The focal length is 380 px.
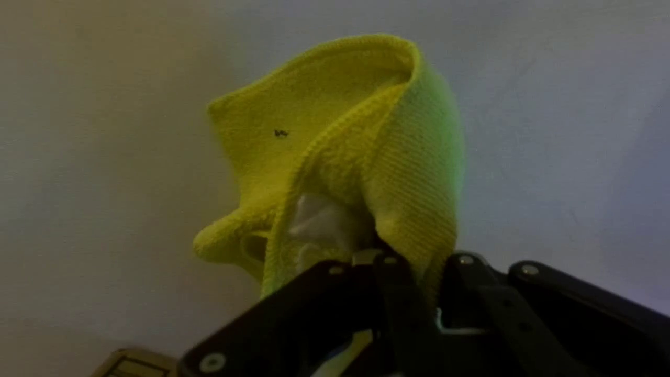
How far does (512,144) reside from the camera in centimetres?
22.5

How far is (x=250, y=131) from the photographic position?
0.187 m

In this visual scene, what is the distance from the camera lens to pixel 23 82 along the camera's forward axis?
25.5 cm

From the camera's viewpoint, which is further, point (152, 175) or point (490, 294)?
point (152, 175)

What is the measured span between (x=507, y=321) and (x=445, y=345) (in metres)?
0.016

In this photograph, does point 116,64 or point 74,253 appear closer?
point 116,64

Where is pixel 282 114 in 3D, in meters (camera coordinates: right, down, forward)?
(-0.026, -0.036, 0.182)

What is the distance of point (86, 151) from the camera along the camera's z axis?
0.863 ft

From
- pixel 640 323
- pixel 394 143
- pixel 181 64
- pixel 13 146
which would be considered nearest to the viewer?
pixel 640 323

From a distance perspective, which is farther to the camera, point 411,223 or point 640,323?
point 411,223

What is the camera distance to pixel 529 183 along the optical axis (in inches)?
9.06

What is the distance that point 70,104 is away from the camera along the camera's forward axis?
10.05 inches

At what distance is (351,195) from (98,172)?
0.684ft

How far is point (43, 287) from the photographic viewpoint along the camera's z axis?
11.71 inches

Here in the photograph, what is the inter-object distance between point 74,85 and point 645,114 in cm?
34.5

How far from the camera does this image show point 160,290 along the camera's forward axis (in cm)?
28.5

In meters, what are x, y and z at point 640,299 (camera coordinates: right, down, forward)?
(0.188, 0.067, 0.238)

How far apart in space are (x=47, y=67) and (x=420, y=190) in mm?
259

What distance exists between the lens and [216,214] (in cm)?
26.3

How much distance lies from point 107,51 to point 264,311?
22.4 cm

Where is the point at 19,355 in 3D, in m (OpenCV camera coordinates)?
(-0.262, 0.136, 0.317)

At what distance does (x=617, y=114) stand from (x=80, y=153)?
13.27 inches

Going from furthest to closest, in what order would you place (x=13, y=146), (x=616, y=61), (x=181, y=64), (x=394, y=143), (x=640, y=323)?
(x=13, y=146), (x=181, y=64), (x=616, y=61), (x=394, y=143), (x=640, y=323)
